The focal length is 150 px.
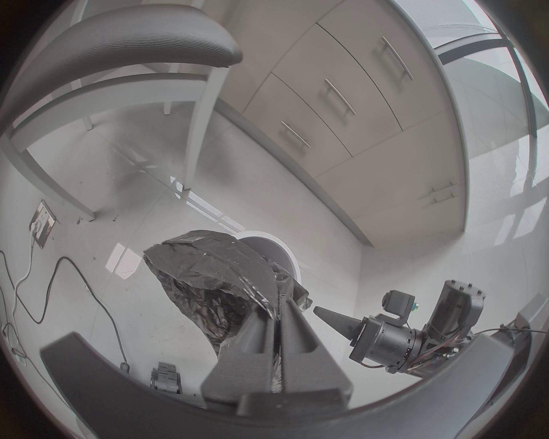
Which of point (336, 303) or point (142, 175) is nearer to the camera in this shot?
point (142, 175)

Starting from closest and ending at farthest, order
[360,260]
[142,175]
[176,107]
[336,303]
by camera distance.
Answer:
[142,175], [176,107], [336,303], [360,260]

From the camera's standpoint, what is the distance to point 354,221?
86.1 cm

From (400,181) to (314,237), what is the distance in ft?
1.664

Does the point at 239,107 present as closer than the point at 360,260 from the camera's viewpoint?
Yes

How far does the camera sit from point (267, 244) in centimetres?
33.8

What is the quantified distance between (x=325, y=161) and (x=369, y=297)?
3.071ft

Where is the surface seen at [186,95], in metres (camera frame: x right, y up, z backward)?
(-0.129, 0.183, -0.157)

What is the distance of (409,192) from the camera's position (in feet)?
1.775

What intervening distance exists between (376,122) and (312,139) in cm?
25.2

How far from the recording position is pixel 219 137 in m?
0.588

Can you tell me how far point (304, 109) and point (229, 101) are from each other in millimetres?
315

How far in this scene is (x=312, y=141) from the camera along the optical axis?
556mm

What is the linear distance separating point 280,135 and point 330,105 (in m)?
0.244

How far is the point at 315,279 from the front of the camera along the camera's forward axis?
2.366 ft

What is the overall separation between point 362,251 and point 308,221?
66.6 centimetres

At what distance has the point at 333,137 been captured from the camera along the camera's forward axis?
507mm

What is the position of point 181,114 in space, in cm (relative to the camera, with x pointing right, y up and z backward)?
(-40.6, 46.3, -49.5)

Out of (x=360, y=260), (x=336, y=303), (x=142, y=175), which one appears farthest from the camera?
(x=360, y=260)

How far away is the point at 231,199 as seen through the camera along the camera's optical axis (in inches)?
21.91

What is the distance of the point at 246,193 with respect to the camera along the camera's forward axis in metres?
0.602

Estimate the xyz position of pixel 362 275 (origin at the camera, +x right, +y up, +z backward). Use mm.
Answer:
(673, -420, -979)

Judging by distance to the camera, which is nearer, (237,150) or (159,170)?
(159,170)
